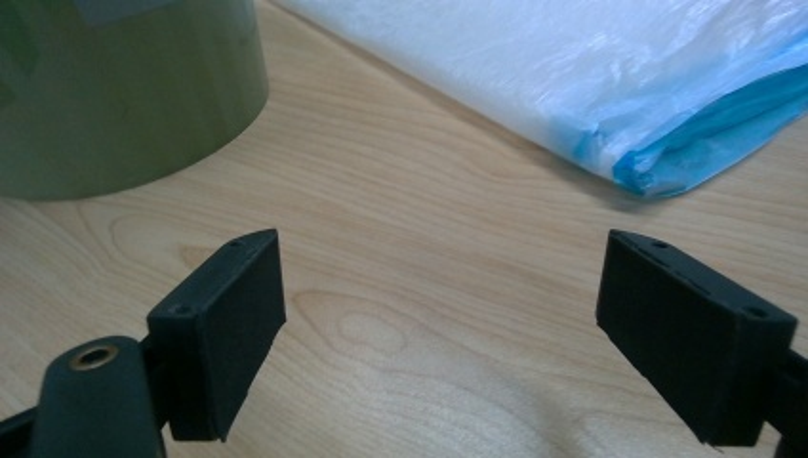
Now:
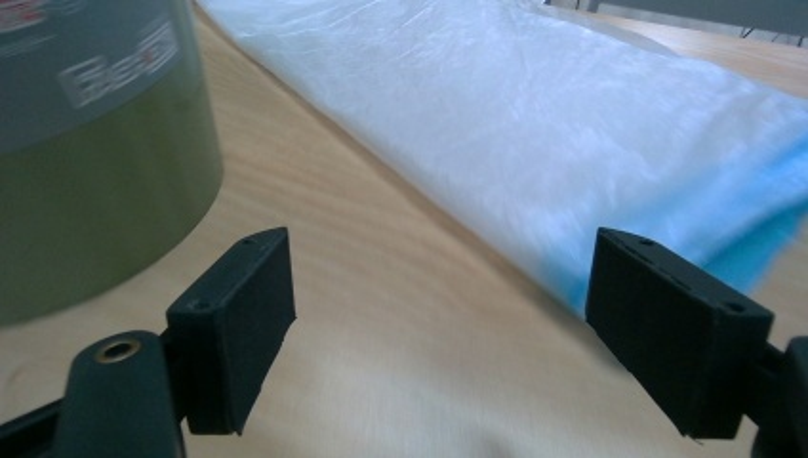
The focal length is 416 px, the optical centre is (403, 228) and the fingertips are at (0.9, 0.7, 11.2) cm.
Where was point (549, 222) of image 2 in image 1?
[557, 95]
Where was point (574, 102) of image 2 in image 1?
[587, 14]
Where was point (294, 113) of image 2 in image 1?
[328, 47]
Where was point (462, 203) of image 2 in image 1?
[477, 91]
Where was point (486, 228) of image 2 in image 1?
[500, 107]
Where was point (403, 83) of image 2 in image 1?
[426, 16]
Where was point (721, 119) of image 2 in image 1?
[731, 10]
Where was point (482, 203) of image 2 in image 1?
[496, 88]
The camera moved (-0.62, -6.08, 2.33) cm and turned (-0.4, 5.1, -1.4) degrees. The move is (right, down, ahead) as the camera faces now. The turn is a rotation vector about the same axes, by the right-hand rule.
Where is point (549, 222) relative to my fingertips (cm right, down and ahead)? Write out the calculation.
In image 1: (557, 95)
Lens distortion: small
With the camera's turn undone = (557, 95) rotated by (0.4, -5.1, 1.4) degrees = (520, 99)
Shift in y = 99 - 222 = -123 px
Pixels from centre = 99 - 228 = -129 px
Depth = (focal length * move down - pixels from centre * move ahead) / shift = (416 * (-6.08) - (-129) * 2.33) / (-123) = (-2529.28 - (-300.57)) / (-123) = -2228.71 / (-123) = 18.1 cm
Right of the camera = (x - centre x) * depth / focal length = (549 - 403) * 18.1 / 416 = 6.4 cm
Down from the camera = (y - centre y) * depth / focal length = (222 - 228) * 18.1 / 416 = -0.3 cm
From the fingertips = (right, down, depth) - fingertips = (6.4, -0.3, 18.1) - (0.9, 0.7, 11.2) = (5.5, -1.0, 6.9) cm
Between the fingers? no
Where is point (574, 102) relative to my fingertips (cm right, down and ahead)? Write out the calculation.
In image 1: (587, 14)
Lens distortion: small
With the camera's turn undone = (587, 14) rotated by (0.4, -5.1, 1.4) degrees = (550, 22)
Shift in y = 22 - 102 = -80 px
Pixels from centre = 22 - 228 = -206 px
Depth = (focal length * move down - pixels from centre * move ahead) / shift = (416 * (-6.08) - (-206) * 2.33) / (-80) = (-2529.28 - (-479.98)) / (-80) = -2049.3 / (-80) = 25.6 cm
Right of the camera = (x - centre x) * depth / focal length = (574 - 403) * 25.6 / 416 = 10.5 cm
Down from the camera = (y - centre y) * depth / focal length = (102 - 228) * 25.6 / 416 = -7.8 cm
From the fingertips = (right, down, depth) - fingertips = (10.5, -7.8, 25.6) - (0.9, 0.7, 11.2) = (9.6, -8.5, 14.4) cm
Between the fingers? no
